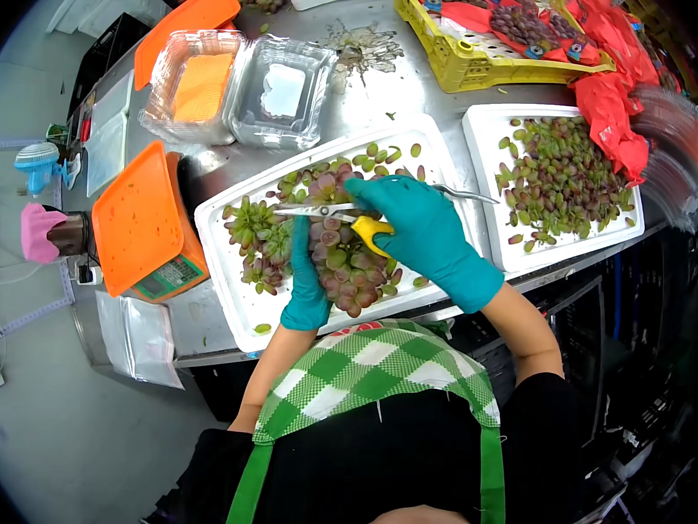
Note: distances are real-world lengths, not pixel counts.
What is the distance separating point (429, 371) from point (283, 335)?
0.655 feet

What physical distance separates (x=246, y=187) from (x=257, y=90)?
173 millimetres

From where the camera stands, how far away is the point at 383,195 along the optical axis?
0.720ft

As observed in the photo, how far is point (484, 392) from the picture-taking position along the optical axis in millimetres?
184

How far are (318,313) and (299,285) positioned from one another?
0.140 ft

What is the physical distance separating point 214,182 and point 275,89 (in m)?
0.238

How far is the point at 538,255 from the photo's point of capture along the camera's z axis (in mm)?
415

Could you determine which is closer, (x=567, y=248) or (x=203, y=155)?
(x=567, y=248)

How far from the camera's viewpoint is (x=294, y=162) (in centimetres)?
42.0

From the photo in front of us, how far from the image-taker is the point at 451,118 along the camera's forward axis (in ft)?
1.405

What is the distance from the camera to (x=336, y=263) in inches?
11.12

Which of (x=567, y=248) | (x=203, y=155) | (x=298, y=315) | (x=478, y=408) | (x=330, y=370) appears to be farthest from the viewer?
(x=203, y=155)

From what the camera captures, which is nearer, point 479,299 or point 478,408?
point 478,408

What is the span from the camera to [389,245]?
0.246 m

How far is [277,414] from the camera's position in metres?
0.183

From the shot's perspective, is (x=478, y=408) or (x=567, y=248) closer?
(x=478, y=408)

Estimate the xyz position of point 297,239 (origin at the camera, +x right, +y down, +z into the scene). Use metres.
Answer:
(-0.054, -0.024, 0.274)

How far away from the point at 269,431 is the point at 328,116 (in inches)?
19.53

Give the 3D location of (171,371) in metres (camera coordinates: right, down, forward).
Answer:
(-0.463, 0.281, 0.543)

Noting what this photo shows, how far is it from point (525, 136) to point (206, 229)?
2.086 feet

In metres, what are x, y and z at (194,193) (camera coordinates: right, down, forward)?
(-0.336, -0.150, 0.500)

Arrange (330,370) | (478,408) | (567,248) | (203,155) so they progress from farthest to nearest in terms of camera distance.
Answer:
(203,155)
(567,248)
(330,370)
(478,408)

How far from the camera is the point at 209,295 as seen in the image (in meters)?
0.526
